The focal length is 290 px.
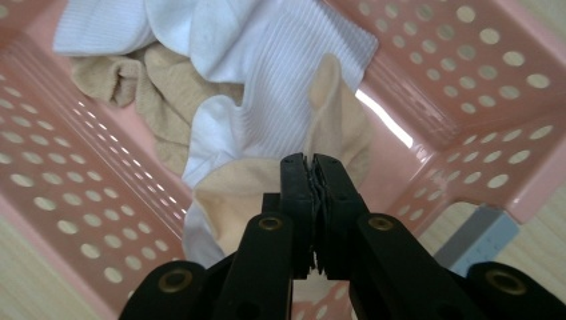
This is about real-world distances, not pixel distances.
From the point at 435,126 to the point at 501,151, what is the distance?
5.6 cm

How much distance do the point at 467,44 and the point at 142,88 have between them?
186 millimetres

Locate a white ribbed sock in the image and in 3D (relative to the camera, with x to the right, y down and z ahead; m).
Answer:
(267, 47), at (-0.009, -0.068, 0.175)

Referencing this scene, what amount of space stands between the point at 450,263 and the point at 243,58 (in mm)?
150

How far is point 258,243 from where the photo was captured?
0.065 meters

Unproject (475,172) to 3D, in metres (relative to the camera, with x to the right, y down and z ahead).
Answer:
(0.100, 0.007, 0.149)

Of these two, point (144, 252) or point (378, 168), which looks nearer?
point (144, 252)

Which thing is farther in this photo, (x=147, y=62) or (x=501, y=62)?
(x=147, y=62)

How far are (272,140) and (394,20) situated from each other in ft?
0.334

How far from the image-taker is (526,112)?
14.6 cm

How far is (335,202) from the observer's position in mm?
76

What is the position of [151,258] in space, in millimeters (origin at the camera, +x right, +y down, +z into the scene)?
(-72, 54, 160)

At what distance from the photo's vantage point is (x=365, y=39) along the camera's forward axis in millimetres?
191

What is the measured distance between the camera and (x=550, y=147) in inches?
4.76

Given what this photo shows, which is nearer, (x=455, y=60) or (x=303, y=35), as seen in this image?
(x=455, y=60)

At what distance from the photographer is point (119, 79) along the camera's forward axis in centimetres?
19.2

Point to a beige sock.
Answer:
[232,192]

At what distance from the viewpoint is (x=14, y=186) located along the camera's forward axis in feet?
0.412

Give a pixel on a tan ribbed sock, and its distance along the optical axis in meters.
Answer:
(160,87), 0.179 meters

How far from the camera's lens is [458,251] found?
11.8cm

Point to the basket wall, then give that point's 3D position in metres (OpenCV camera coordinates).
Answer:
[66,167], at (-0.123, 0.004, 0.163)
